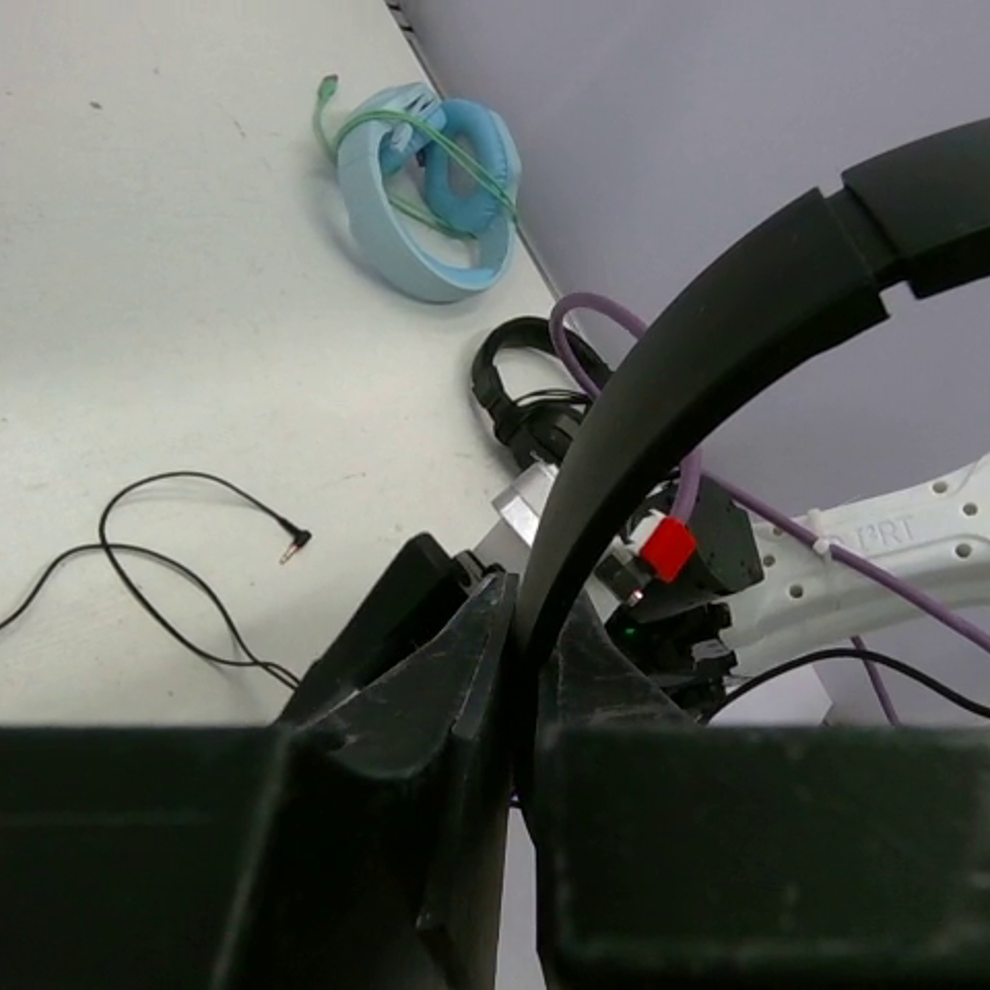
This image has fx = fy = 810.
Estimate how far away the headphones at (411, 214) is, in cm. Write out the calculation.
Physical size: about 18.5 cm
Opposite edges: (406, 292), (421, 84)
Apparent size = sqrt((421 - 406)^2 + (292 - 84)^2) = 209 px
Distance from the camera = focal length * physical size / apparent size = 810 * 18.5 / 209 = 71.7 cm
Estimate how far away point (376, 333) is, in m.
0.678
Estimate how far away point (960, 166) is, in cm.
7.5
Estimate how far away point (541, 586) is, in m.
0.099
